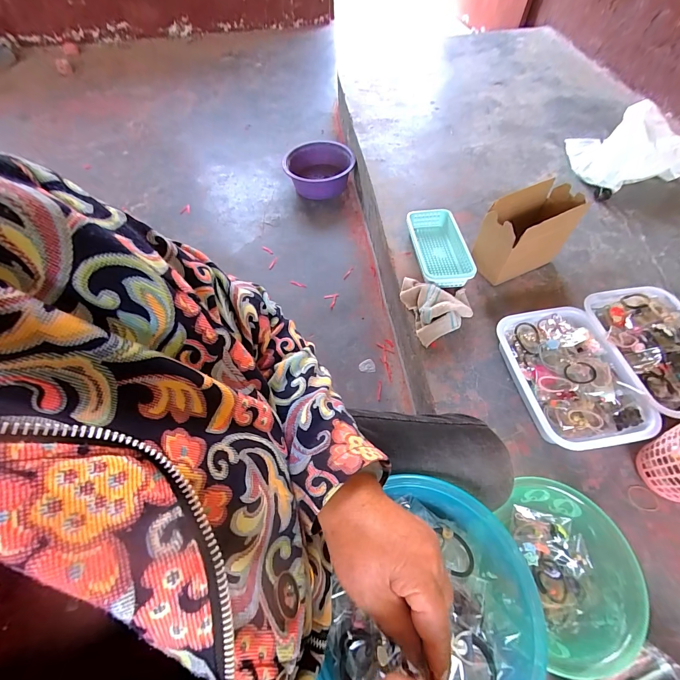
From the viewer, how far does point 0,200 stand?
13.8 cm

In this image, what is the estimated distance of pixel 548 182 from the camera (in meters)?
0.761

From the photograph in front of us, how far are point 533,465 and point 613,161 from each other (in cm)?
95.9

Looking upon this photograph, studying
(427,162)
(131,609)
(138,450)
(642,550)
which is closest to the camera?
(131,609)

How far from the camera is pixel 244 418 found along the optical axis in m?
0.224

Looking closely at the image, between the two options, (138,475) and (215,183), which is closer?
(138,475)

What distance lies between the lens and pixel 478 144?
1175 mm

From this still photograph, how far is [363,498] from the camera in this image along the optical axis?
228mm

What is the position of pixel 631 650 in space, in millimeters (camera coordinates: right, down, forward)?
(391, 417, 434)

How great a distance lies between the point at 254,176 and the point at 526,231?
1279 mm

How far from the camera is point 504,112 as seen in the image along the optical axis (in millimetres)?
1317

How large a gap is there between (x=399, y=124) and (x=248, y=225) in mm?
716

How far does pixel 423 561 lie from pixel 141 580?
0.523 feet

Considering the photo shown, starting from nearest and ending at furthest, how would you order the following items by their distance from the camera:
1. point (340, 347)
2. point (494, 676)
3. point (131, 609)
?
point (131, 609) → point (494, 676) → point (340, 347)

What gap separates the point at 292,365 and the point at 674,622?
711 mm

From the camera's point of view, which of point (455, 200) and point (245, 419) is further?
point (455, 200)

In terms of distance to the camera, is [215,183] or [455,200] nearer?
[455,200]

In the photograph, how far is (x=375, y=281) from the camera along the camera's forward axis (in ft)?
3.586

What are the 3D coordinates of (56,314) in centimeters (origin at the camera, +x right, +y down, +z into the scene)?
(-12.6, -1.1, 14.4)

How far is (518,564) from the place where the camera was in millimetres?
329

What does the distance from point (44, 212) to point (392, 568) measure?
0.263 m

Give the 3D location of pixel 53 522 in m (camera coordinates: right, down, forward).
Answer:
(-0.093, 0.059, 0.104)

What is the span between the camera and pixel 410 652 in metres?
0.204
